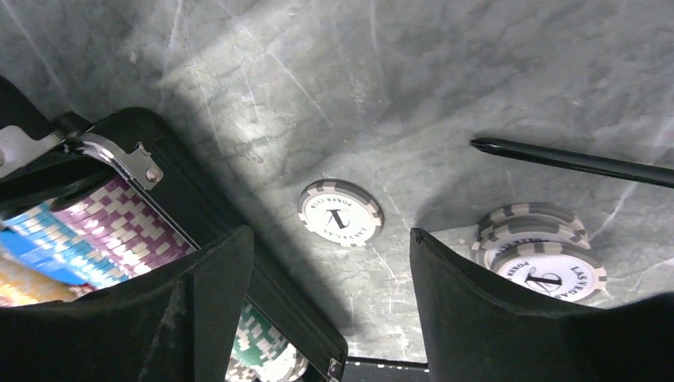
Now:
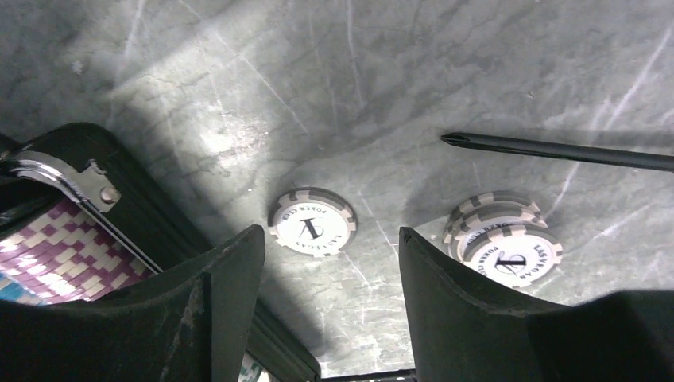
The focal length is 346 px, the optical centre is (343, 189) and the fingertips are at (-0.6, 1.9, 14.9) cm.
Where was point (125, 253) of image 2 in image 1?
[167, 225]
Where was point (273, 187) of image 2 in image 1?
[302, 176]
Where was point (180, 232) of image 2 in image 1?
[217, 211]
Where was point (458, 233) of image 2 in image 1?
[485, 242]
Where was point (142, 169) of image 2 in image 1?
[187, 151]
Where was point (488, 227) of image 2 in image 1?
[519, 240]
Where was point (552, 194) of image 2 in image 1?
[602, 212]
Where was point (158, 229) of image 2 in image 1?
[196, 207]
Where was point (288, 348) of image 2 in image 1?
[316, 326]
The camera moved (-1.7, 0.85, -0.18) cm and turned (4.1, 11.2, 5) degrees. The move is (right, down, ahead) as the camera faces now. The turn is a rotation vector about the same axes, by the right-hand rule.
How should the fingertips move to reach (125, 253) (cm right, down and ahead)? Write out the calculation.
In image 1: (167, 225)
Lens distortion: small
Corrected for the turn = (167, 225) rotated by (-4.1, -11.2, -5) degrees = (74, 278)
Shift in x = 74 - 125 = -51 px
Pixels from centre = 74 - 343 = -269 px
Depth = (focal length * move right - pixels from centre * move ahead) / shift = (346 * (-1.7) - (-269) * (-0.18)) / (-51) = (-588.2 - 48.42) / (-51) = -636.62 / (-51) = 12.5 cm
Right of the camera = (x - centre x) * depth / focal length = (125 - 343) * 12.5 / 346 = -7.9 cm
Down from the camera = (y - centre y) * depth / focal length = (253 - 189) * 12.5 / 346 = 2.3 cm
Offset = (right, down, depth) - fingertips = (-7.9, 2.3, 12.5) - (-0.6, 1.9, 14.9) = (-7.3, 0.4, -2.4) cm
Would the fingertips close on that exact spot? no
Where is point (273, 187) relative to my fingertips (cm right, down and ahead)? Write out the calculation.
In image 1: (302, 176)
Lens distortion: small
Corrected for the turn = (302, 176) rotated by (-4.1, -11.2, -5) degrees = (231, 208)
Shift in x = 231 - 273 = -42 px
Pixels from centre = 231 - 343 = -112 px
Depth = (focal length * move right - pixels from centre * move ahead) / shift = (346 * (-1.7) - (-112) * (-0.18)) / (-42) = (-588.2 - 20.16) / (-42) = -608.36 / (-42) = 14.5 cm
Right of the camera = (x - centre x) * depth / focal length = (273 - 343) * 14.5 / 346 = -2.9 cm
Down from the camera = (y - centre y) * depth / focal length = (187 - 189) * 14.5 / 346 = -0.1 cm
Offset = (right, down, depth) - fingertips = (-2.9, -0.1, 14.5) - (-0.6, 1.9, 14.9) = (-2.3, -2.0, -0.4) cm
Would the fingertips close on that exact spot? maybe
